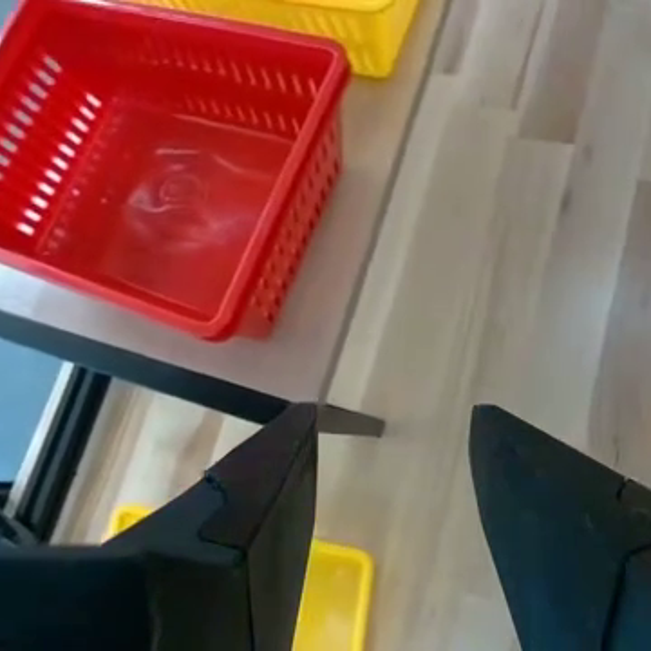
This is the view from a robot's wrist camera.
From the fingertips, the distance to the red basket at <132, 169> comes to 230 mm.
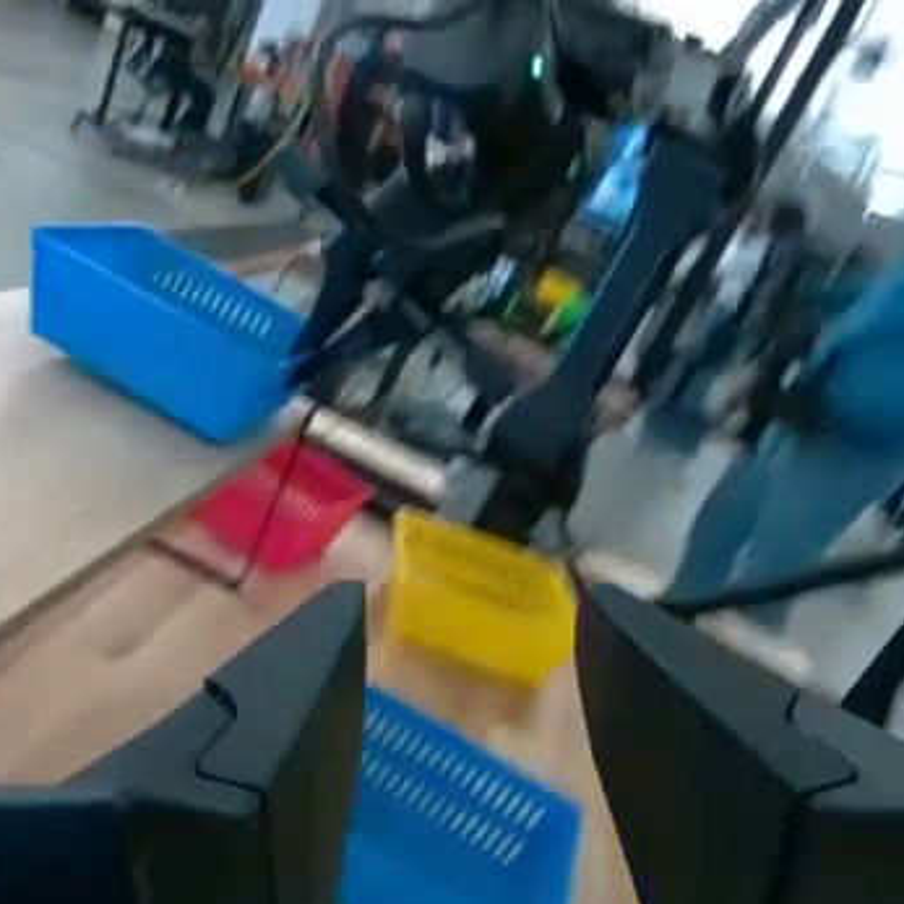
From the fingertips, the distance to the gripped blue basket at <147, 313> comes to 362 mm.
